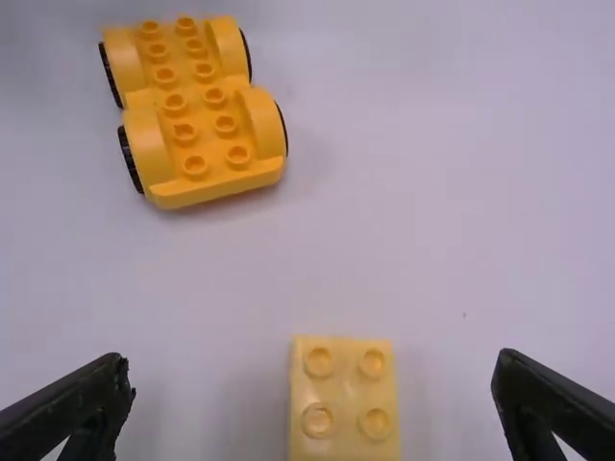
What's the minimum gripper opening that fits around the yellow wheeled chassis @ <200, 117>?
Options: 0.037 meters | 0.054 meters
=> 0.054 meters
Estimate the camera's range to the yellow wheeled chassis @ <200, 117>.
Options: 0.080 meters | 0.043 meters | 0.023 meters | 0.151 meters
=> 0.151 meters
